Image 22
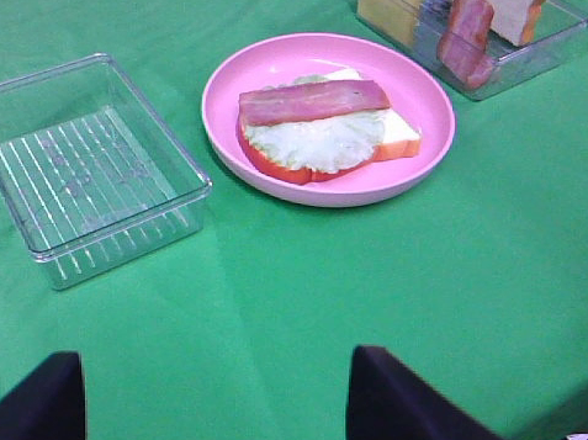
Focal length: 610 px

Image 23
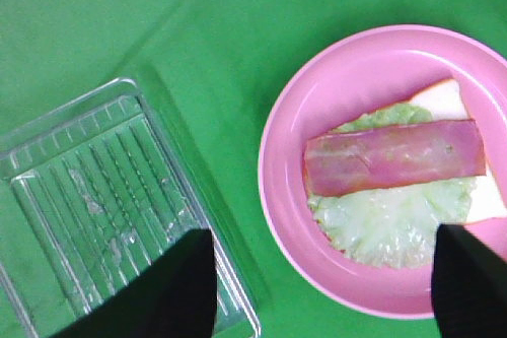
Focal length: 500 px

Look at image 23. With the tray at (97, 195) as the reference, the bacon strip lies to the right in the picture.
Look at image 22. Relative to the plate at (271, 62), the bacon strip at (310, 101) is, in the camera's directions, 0.027 metres right, 0.050 metres down and 0.058 metres back.
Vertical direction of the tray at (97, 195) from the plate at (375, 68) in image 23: down
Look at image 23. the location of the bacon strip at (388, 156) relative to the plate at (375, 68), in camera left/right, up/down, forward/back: 0.007 metres right, 0.064 metres down and 0.020 metres back
